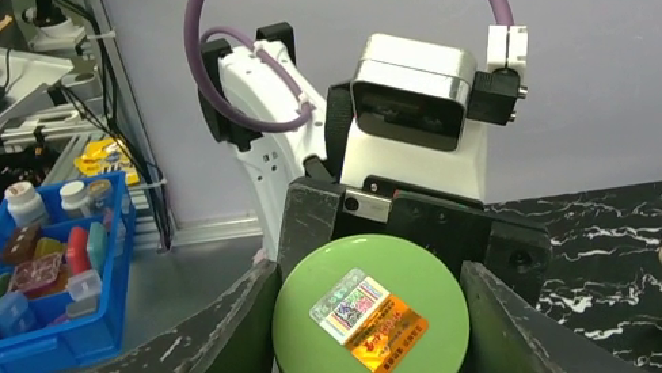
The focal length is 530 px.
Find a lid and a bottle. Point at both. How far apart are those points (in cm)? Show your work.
Lid: at (358, 271), depth: about 12.4 cm
Bottle: at (26, 208), depth: about 65.6 cm
Gap in the image plane: about 44.0 cm
Depth gap = 65.6 - 12.4 = 53.2 cm
Distance = sqrt(gap in the image plane^2 + depth gap^2) = sqrt(44.0^2 + 53.2^2) = 69.0 cm
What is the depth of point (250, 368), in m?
0.099
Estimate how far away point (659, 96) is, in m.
0.870
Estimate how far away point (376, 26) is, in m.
0.724
